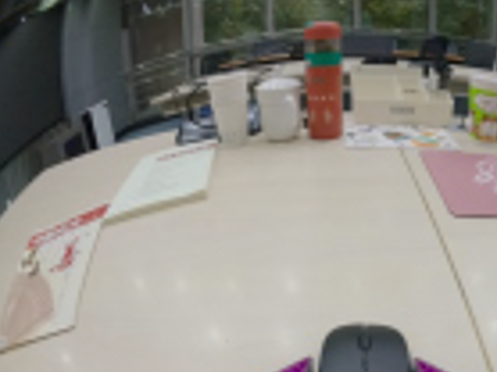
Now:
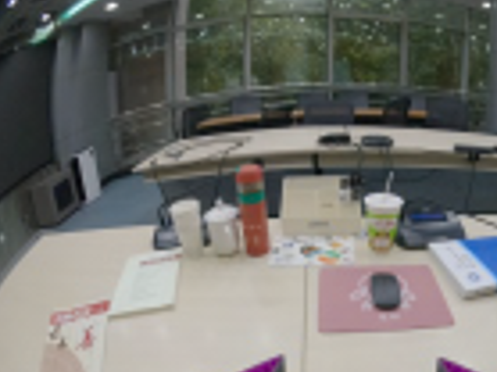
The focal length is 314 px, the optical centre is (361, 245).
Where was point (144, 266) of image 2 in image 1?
[163, 161]
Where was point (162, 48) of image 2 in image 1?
[177, 5]
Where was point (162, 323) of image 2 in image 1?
[186, 217]
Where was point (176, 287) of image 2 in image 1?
[210, 174]
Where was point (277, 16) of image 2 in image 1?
out of view
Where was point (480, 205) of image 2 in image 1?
out of view
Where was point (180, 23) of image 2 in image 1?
out of view
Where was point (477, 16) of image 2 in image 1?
out of view
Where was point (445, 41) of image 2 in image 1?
out of view
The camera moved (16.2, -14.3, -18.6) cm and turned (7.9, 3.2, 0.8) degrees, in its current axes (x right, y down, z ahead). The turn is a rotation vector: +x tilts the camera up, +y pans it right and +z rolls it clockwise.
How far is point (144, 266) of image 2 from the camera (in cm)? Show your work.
Same point in image 1: (163, 161)
Lens distortion: too large to triangulate
Estimated depth ≈ 67.7 cm
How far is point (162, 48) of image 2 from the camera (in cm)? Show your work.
Same point in image 1: (177, 5)
Lens distortion: too large to triangulate
Estimated depth ≈ 359.2 cm
